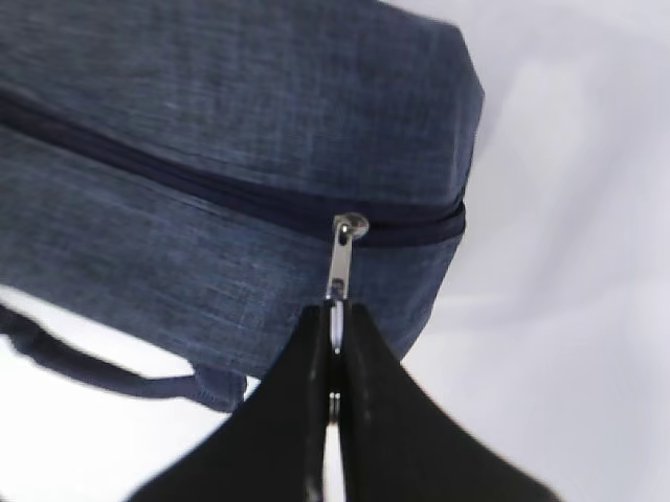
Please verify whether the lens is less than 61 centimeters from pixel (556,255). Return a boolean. True
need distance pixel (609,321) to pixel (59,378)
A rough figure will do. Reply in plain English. The distance of pixel (609,321) from pixel (59,378) is about 36 centimeters.
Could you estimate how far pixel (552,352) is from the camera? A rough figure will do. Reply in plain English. Pixel (552,352) appears at a camera distance of 32 centimeters.
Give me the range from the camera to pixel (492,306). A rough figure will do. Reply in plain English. Relative to the camera, pixel (492,306) sits at a depth of 33 centimeters.
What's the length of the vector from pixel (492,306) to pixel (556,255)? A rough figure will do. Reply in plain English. distance from pixel (492,306) to pixel (556,255) is roughly 5 centimeters
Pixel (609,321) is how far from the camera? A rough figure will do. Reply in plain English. The distance between the lens and pixel (609,321) is 32 centimeters.
